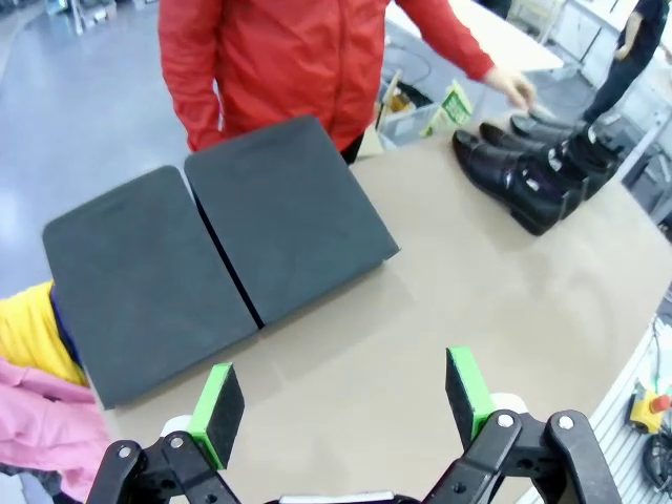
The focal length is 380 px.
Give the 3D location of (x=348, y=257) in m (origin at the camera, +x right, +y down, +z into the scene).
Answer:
(0.014, 0.000, 0.500)

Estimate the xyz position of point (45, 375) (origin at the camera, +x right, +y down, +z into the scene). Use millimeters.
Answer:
(-589, 236, 580)

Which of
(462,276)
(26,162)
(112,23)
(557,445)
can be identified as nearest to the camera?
(557,445)

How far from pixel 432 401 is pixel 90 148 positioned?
223.3 cm

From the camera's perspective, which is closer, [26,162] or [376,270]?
[376,270]

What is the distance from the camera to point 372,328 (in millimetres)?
525

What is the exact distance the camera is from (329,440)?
0.437 metres

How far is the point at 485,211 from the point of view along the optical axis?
2.197 feet

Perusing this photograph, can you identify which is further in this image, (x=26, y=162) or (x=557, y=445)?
(x=26, y=162)

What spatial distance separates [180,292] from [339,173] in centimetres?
27.3

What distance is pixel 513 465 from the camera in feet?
0.283

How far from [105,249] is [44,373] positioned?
1.388ft

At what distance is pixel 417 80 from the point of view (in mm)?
2391

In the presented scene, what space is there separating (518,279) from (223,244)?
0.474 metres

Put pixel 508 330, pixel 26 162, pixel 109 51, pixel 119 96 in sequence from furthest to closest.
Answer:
pixel 109 51, pixel 119 96, pixel 26 162, pixel 508 330

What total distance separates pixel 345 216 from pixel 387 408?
0.263m

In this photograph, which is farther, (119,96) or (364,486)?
(119,96)

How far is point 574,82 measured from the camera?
311.9 cm

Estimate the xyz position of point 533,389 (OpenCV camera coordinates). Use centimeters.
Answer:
(29.7, 19.8, 50.1)

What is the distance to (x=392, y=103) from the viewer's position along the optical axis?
1.988 metres

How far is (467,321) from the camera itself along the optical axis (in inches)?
21.54

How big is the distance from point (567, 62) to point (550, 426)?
454.1 cm

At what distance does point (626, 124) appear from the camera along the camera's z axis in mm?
2732
